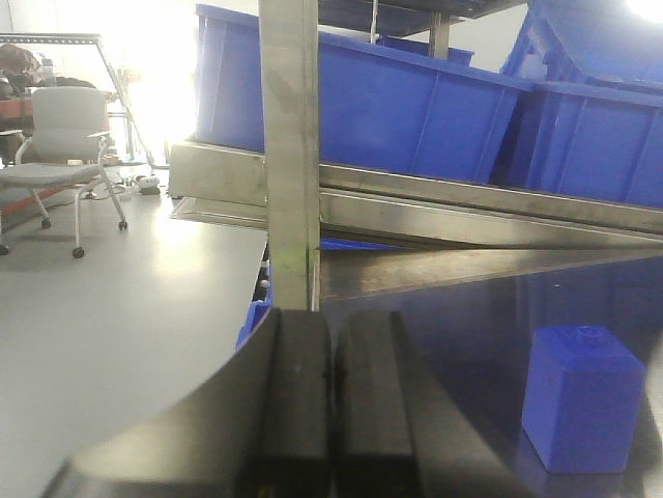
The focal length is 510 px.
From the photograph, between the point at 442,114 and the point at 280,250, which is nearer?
the point at 280,250

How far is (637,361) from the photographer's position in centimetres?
27.4

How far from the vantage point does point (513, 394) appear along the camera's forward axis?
359 millimetres

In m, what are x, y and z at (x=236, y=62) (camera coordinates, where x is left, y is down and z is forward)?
(0.107, -0.208, 0.659)

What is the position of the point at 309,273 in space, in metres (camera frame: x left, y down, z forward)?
(0.014, 0.059, 0.638)

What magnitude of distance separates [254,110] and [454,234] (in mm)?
305

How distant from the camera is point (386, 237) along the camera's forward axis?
65.9cm

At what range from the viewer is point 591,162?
69.6 cm

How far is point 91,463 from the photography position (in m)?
0.060

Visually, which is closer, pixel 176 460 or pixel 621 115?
pixel 176 460

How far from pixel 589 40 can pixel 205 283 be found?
5.623ft

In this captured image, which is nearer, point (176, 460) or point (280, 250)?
point (176, 460)

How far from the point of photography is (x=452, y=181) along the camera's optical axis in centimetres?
68.7

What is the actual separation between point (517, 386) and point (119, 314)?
184.5cm

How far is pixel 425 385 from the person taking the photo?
3.39 inches

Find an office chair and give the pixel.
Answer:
(62, 134)

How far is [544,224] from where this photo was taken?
659 mm

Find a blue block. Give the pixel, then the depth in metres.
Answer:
[581, 400], 0.276 metres

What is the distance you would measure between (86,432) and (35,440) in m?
0.120
